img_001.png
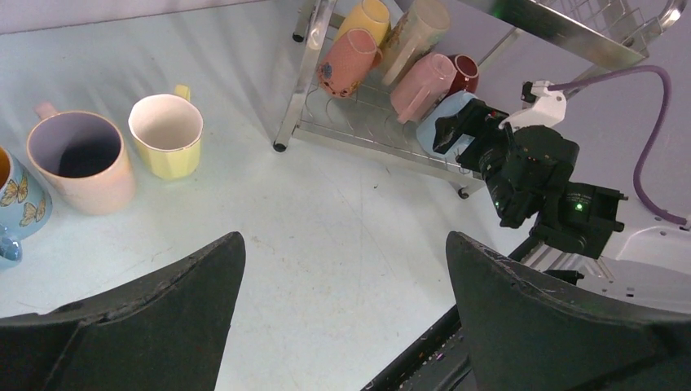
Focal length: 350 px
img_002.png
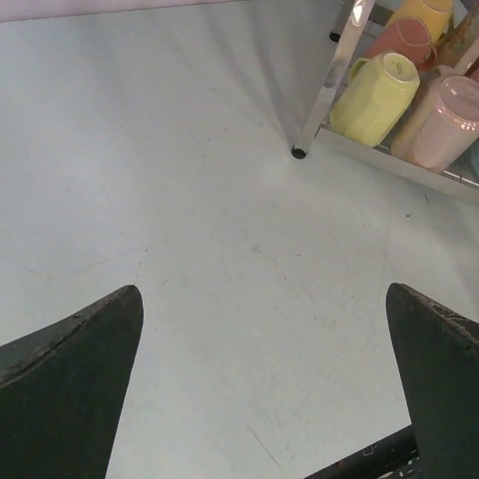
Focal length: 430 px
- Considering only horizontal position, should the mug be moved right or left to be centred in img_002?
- Left.
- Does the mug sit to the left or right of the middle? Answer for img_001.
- Left.
